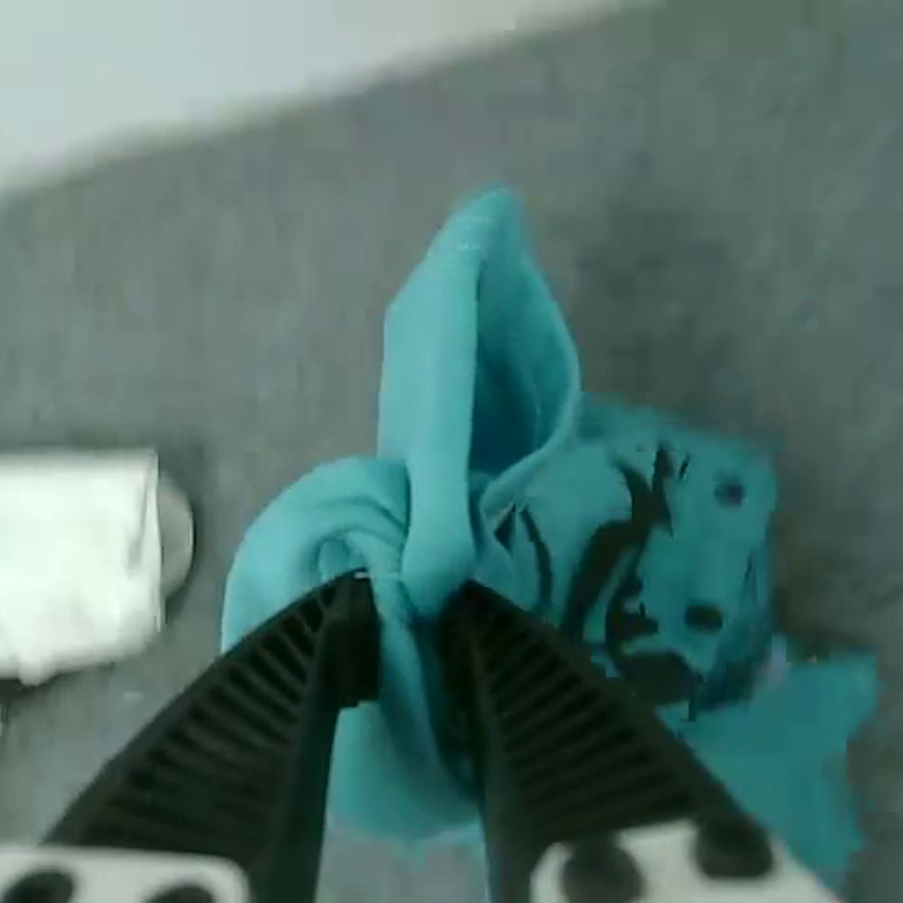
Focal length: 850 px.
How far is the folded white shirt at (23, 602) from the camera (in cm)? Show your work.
True size ≈ 8.4 cm
Edges: (20, 454), (25, 684)
Size in pixels = √((25 - 20)² + (684 - 454)²) = 230 px
Distance = focal length · true size / size in pixels = 850 · 8.4 / 230 = 31.0 cm
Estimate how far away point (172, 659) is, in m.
0.33
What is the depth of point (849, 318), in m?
0.33
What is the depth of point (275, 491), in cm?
34.5
